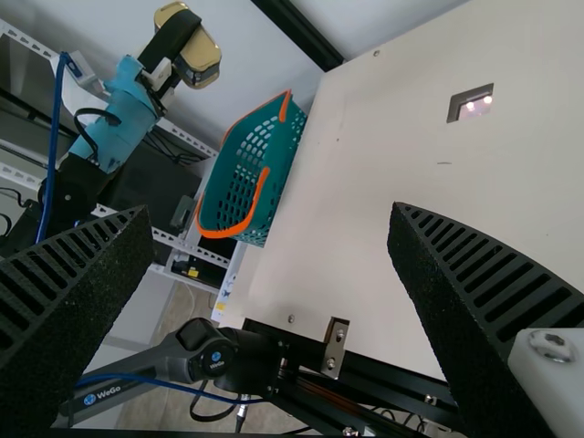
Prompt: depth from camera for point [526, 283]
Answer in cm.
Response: Its depth is about 7.3 cm.

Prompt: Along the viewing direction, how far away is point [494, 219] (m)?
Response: Somewhere near 0.422 m.

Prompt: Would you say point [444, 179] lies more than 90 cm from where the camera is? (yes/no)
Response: No.

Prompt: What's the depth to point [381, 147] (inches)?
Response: It's about 24.3 in away.

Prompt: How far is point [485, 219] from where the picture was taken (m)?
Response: Roughly 0.430 m.

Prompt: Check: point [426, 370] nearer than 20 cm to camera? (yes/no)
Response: No.

